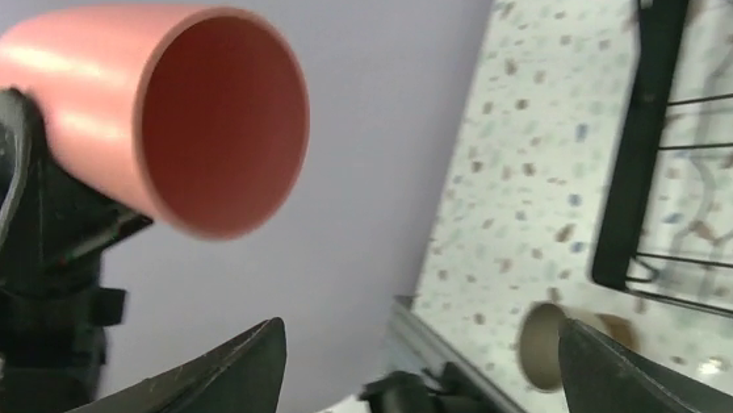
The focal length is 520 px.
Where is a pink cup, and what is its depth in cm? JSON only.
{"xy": [174, 104], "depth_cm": 20.9}
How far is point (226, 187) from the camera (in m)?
0.20
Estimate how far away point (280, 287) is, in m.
0.76
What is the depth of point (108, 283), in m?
0.66
